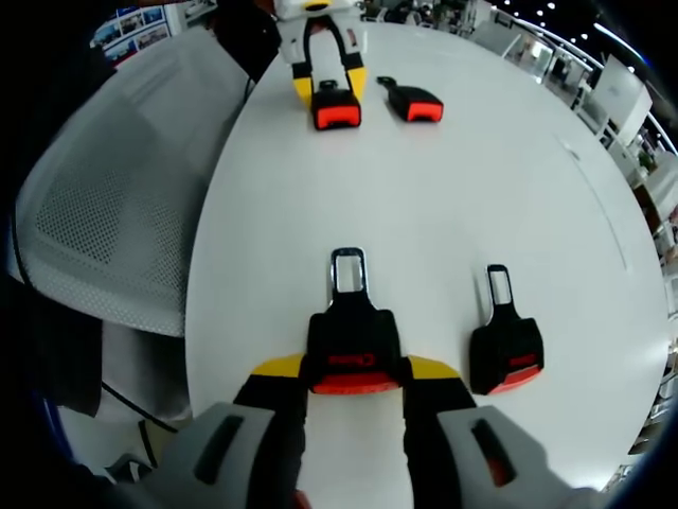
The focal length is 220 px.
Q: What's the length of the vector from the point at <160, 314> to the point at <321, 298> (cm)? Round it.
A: 13 cm
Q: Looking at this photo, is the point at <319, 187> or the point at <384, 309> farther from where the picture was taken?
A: the point at <319, 187>
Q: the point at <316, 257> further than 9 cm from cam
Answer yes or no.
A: yes
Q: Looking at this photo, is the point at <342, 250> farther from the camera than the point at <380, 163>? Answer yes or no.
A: no
